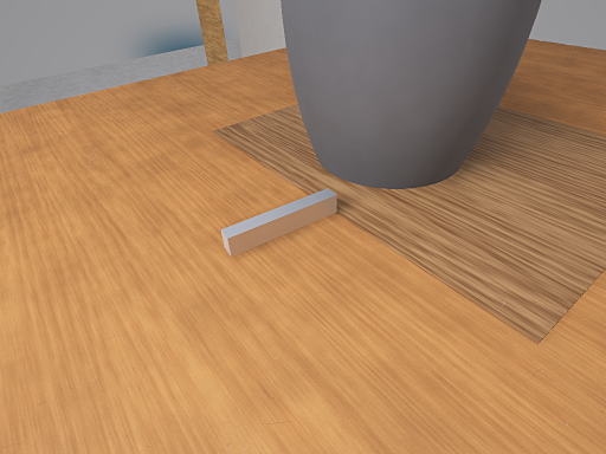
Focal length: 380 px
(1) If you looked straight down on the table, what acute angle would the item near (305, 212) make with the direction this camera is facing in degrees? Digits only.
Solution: 60
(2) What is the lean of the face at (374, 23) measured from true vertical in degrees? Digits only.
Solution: 1
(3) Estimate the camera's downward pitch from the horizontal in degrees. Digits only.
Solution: 38
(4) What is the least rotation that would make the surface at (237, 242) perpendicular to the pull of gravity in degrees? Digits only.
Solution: 89
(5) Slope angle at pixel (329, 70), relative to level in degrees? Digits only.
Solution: 83
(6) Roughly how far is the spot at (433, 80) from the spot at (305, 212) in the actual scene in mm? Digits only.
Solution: 139
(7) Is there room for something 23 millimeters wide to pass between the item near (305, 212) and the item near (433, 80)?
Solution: yes
